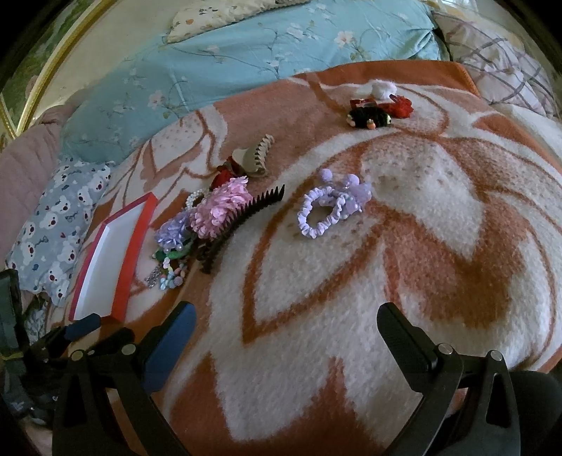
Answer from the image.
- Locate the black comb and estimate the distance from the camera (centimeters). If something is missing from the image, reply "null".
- column 256, row 205, 24.5 cm
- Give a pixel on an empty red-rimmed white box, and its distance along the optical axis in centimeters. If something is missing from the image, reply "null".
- column 116, row 253, 35.9 cm
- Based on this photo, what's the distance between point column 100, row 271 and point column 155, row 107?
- 48.8 cm
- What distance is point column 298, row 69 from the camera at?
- 45.5 cm
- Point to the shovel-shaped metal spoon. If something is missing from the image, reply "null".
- null
